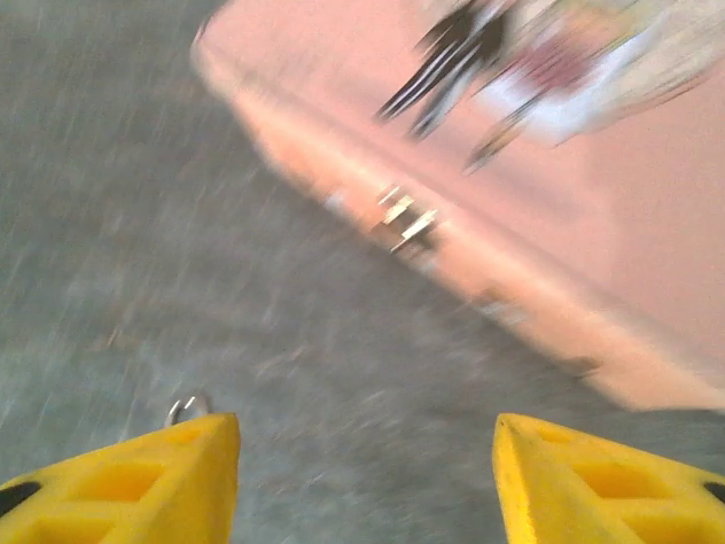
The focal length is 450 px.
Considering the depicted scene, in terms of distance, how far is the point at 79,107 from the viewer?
305 mm

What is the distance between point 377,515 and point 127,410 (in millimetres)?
137

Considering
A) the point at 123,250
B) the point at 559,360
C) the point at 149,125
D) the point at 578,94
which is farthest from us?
the point at 149,125

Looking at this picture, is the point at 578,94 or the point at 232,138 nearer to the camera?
the point at 578,94

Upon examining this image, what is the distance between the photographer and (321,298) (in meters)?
0.233

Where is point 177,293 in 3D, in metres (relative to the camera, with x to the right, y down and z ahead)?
(-0.102, 0.012, 0.248)

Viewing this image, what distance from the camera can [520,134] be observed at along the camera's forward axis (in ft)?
0.491

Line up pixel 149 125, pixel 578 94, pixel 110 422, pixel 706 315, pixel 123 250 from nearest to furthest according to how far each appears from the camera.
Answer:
pixel 706 315 → pixel 578 94 → pixel 110 422 → pixel 123 250 → pixel 149 125

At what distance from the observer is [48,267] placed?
0.876 feet

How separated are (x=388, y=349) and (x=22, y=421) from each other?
19.9 centimetres

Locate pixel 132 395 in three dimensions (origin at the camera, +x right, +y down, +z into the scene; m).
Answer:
(-0.120, 0.064, 0.233)

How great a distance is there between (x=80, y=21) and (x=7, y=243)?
0.180 metres

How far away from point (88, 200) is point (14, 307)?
7.5cm

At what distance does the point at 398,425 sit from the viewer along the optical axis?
20.8 centimetres

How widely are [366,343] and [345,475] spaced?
2.40 inches

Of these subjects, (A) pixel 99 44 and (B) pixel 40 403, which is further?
(A) pixel 99 44

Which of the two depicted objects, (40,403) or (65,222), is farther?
(65,222)

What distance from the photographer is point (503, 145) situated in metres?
0.150

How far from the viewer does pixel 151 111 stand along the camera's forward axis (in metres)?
0.293

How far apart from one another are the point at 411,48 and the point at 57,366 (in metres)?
0.243

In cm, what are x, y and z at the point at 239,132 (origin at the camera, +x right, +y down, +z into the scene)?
(-7.6, -8.6, 27.6)

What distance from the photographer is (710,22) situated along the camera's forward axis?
151mm

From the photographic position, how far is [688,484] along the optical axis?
6.3cm
